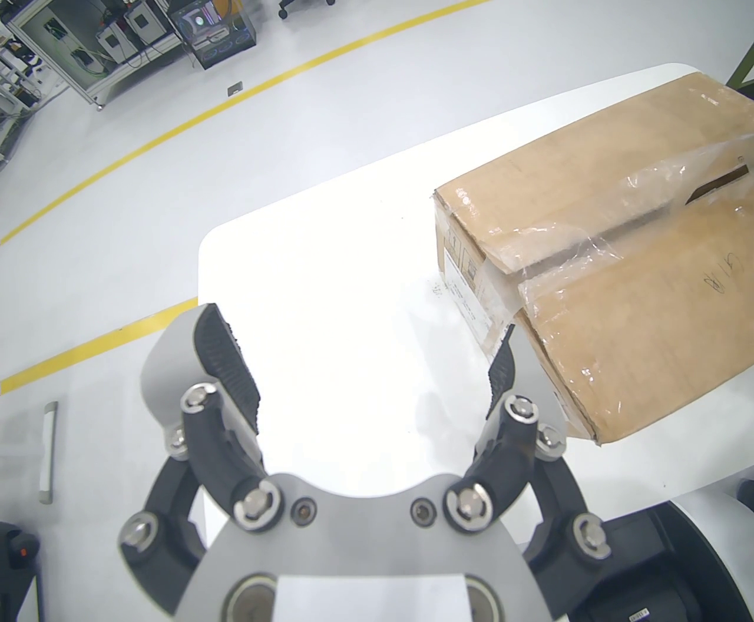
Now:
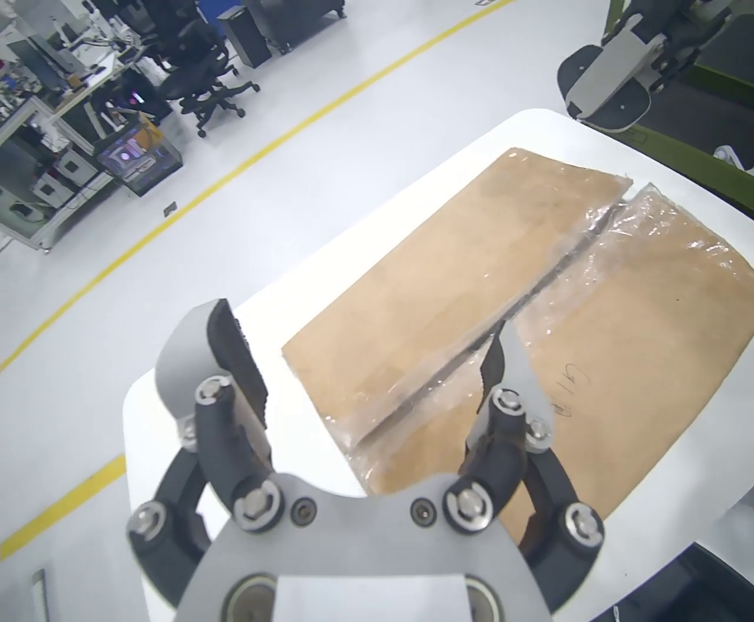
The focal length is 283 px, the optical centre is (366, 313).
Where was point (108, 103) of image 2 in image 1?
out of view
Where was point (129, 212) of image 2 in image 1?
[191, 84]
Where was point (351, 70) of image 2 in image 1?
out of view
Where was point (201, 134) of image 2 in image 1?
[282, 15]
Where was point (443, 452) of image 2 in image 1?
[608, 294]
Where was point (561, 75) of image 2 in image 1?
out of view
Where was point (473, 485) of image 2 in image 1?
on the gripper
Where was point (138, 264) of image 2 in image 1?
[193, 140]
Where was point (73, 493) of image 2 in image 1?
[100, 340]
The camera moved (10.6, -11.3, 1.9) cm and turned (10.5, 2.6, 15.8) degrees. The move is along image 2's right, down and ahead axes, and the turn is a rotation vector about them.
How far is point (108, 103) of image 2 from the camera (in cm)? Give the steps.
Same point in image 1: out of view, so can't triangulate
Estimated depth: about 217.5 cm
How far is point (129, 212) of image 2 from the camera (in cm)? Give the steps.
Same point in image 1: (191, 84)
Lens distortion: too large to triangulate
Estimated depth: about 217.9 cm
